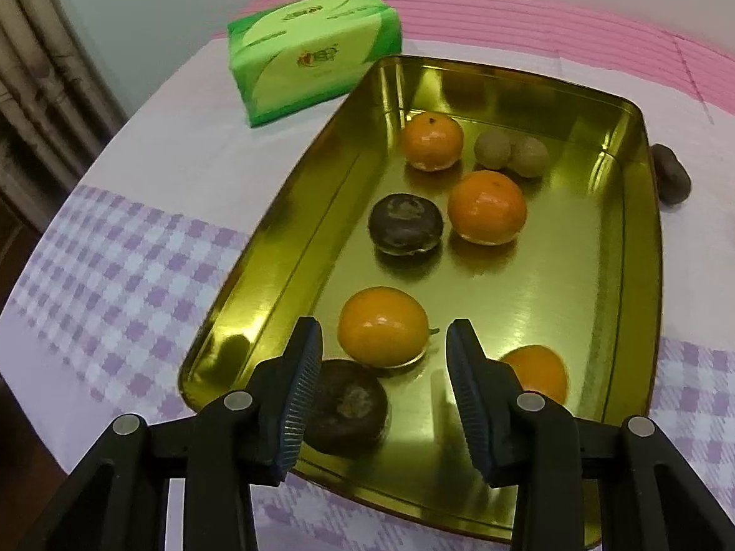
> From the camera's view, is the claim 'the orange at 485,207 is not left of the green tissue pack' mistaken?
no
> For someone standing behind the camera and facing the same way, is the dark fruit at 347,421 to their left or right of the orange at 485,207?
left
> When a scanner sweeps this picture from top to bottom, does it reach the green tissue pack later than the orange at 485,207?
no
> In top-left-origin pixel coordinates, is the y of the orange at 485,207 minus the y of the green tissue pack negative or positive?
positive
> Using a depth slice that isolates whichever of the green tissue pack and the dark fruit at 347,421 is nearer, would the slice contain the dark fruit at 347,421?
yes
> If each had a box made to fit it snugly and you swapped their boxes, which would not fit in its new box, the orange at 485,207 or the green tissue pack?
the green tissue pack
